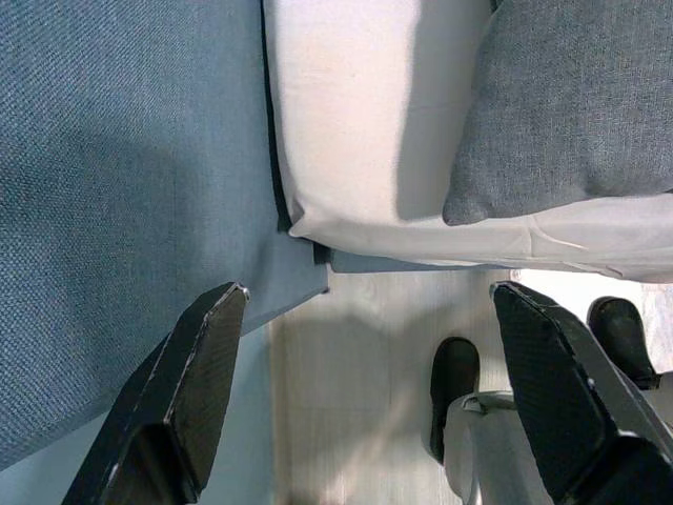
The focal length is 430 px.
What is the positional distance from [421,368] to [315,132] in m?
0.495

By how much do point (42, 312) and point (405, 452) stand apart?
682 mm

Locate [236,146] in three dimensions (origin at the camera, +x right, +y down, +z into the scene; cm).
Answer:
(-6.7, -6.5, 27.7)

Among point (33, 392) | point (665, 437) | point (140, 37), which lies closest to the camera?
point (665, 437)

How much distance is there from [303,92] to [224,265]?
0.507 feet

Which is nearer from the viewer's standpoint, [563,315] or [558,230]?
[563,315]

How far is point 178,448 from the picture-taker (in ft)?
0.225

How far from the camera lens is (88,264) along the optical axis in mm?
138

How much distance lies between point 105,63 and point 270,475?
2.285 ft

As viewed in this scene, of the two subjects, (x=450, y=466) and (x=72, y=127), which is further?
(x=450, y=466)

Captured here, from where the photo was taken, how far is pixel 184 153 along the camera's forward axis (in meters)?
0.206

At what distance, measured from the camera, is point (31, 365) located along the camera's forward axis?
0.379 feet

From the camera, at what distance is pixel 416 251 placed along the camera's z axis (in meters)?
0.313

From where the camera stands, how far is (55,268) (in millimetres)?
124

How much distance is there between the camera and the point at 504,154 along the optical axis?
0.229 meters

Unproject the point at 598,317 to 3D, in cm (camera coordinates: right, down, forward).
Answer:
(39.8, 10.9, 64.3)

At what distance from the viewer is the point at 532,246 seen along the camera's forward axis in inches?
11.48

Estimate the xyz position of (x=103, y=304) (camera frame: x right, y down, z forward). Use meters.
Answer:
(-0.080, 0.020, 0.144)

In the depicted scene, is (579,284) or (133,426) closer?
(133,426)

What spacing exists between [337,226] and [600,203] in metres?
0.177

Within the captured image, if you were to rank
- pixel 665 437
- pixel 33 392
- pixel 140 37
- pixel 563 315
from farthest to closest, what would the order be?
pixel 140 37, pixel 33 392, pixel 563 315, pixel 665 437

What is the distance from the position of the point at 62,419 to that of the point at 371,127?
10.05 inches

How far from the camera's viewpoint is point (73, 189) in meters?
0.133
